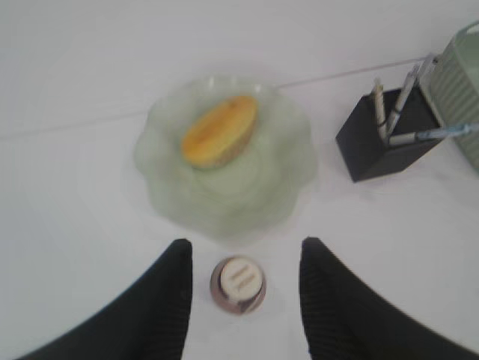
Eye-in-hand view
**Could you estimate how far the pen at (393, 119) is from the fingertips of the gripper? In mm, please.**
335

